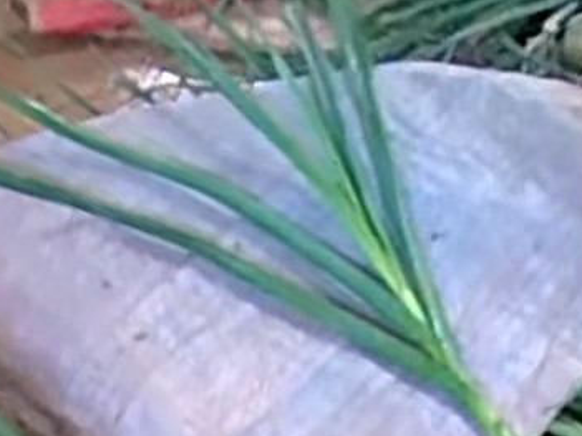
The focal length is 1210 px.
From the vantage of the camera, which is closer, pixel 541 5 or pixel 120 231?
pixel 120 231

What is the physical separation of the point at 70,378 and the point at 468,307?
7.93 inches

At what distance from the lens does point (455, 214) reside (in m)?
0.63

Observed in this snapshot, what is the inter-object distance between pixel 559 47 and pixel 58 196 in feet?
1.14

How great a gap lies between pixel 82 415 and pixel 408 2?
436 mm

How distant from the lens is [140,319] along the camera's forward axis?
1.976ft

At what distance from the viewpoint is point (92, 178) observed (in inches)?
25.91

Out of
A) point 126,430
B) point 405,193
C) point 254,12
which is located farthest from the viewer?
point 254,12

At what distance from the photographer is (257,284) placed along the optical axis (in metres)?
0.61

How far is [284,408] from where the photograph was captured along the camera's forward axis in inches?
22.26

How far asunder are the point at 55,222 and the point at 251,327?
12.6 centimetres

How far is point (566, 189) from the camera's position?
2.015 feet

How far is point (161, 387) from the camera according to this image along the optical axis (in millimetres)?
580

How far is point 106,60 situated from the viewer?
130.5 centimetres

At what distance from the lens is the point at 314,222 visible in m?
0.63

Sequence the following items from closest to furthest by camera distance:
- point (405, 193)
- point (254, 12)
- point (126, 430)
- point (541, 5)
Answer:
point (126, 430) → point (405, 193) → point (541, 5) → point (254, 12)

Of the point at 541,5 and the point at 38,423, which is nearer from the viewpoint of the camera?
the point at 38,423

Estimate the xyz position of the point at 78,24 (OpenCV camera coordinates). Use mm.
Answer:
(-227, -207, 1298)

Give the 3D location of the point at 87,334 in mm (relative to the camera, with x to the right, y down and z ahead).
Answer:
(-103, 58, 608)

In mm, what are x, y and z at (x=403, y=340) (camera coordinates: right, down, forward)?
(54, 59, 579)

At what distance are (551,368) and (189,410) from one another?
170mm

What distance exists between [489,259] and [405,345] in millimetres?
71

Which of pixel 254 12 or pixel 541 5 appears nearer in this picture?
pixel 541 5
